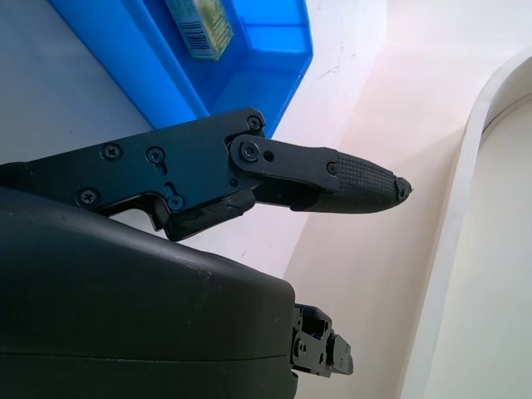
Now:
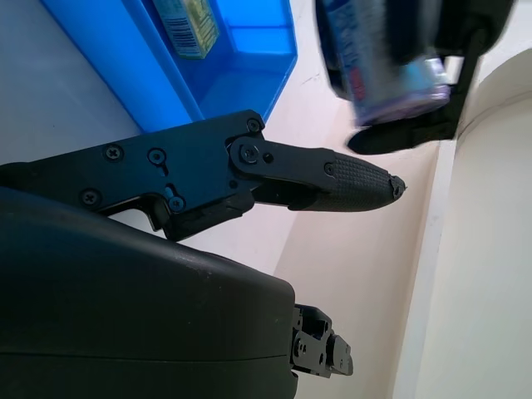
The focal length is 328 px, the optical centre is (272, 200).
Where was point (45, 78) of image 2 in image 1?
[59, 84]
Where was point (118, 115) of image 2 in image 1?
[131, 118]
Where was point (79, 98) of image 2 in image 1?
[92, 102]
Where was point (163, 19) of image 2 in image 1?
[177, 23]
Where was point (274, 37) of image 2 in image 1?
[290, 36]
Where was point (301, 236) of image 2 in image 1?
[315, 234]
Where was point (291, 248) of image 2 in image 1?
[305, 246]
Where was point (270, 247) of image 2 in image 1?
[283, 244]
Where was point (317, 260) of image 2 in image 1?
[330, 259]
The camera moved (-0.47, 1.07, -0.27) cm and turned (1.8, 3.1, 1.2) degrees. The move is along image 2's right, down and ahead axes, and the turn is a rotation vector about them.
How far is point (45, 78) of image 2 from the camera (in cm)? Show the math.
In image 1: (59, 84)
Lens distortion: small
Without the rotation = (59, 84) rotated by (-1.8, -3.1, -1.2) degrees = (33, 96)
Shift in y = 96 - 78 = 18 px
Pixels from centre = 96 - 200 = -104 px
Depth = (focal length * move down - pixels from centre * move ahead) / shift = (328 * 1.07 - (-104) * (-0.27)) / 18 = (350.96 - 28.08) / 18 = 322.88 / 18 = 17.9 cm
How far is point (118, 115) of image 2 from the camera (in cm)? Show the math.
In image 1: (131, 118)
Lens distortion: small
Without the rotation = (131, 118) rotated by (-1.8, -3.1, -1.2) degrees = (109, 130)
Shift in y = 130 - 115 = 15 px
Pixels from centre = 130 - 200 = -70 px
Depth = (focal length * move down - pixels from centre * move ahead) / shift = (328 * 1.07 - (-70) * (-0.27)) / 15 = (350.96 - 18.9) / 15 = 332.06 / 15 = 22.1 cm
